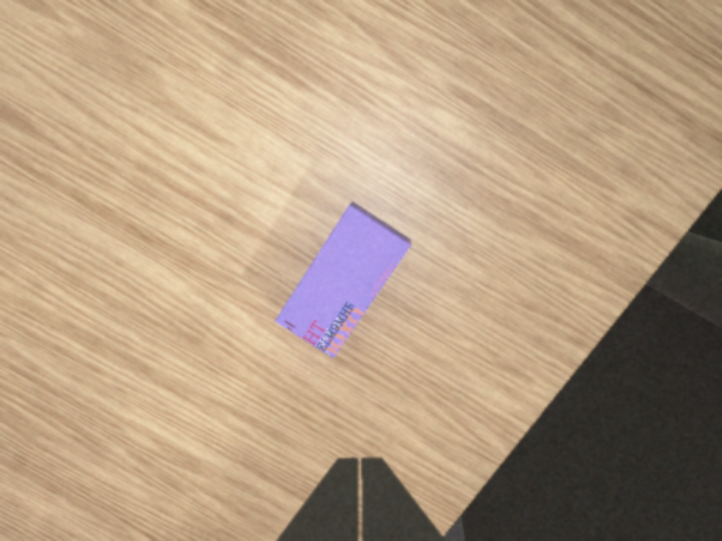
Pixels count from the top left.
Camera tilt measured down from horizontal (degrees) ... 75
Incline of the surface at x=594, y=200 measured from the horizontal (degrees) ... 0
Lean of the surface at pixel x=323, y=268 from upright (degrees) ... 90
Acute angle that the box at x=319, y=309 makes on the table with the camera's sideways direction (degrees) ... 57
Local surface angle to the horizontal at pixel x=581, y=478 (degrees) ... 90
